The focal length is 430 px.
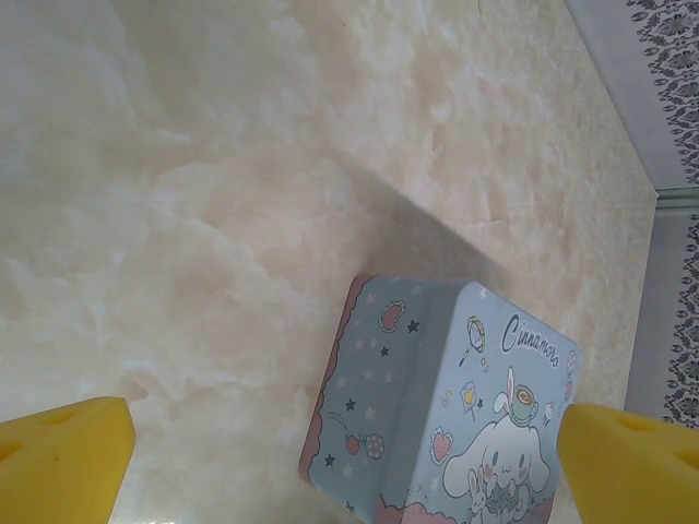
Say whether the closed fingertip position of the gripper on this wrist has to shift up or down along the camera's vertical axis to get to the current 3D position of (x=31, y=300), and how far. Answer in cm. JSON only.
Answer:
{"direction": "up", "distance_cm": 2.2}

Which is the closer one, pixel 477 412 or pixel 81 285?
pixel 81 285

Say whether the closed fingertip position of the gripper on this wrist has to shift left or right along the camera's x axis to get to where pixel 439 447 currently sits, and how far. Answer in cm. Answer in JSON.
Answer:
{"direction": "right", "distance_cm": 4.4}

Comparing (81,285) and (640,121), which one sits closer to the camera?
(81,285)

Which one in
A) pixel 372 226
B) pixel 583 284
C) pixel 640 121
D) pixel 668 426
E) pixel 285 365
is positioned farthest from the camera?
pixel 640 121

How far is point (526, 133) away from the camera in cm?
39.7

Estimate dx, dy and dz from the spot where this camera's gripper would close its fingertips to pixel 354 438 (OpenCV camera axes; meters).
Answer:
(0.005, 0.052, 0.120)

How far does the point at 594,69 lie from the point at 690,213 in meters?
0.432

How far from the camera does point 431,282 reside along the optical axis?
0.708ft

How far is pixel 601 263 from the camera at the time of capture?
0.554m

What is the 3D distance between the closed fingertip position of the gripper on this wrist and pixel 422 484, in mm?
119

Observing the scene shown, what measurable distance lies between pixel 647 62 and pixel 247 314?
23.58 inches

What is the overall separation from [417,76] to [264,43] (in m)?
0.119

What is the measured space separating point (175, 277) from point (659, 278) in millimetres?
855

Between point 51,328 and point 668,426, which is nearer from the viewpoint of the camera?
point 668,426

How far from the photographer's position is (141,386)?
0.178m

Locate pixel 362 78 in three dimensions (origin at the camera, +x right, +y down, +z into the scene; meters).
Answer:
(0.012, -0.111, 0.253)

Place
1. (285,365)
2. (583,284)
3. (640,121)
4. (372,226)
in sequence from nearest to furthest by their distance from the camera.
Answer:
(285,365), (372,226), (583,284), (640,121)

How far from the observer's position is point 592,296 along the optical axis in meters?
0.542

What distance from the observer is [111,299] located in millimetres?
169

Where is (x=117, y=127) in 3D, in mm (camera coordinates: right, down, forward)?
(-88, -54, 167)

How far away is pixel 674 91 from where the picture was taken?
0.559 meters

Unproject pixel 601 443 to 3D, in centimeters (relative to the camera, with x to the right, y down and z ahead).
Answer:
(4.9, 3.4, 8.0)

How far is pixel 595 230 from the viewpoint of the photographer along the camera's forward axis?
1.755 feet

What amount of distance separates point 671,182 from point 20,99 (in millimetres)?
917

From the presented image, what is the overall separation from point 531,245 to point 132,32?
370mm

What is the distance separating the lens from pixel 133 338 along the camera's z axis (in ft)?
0.575
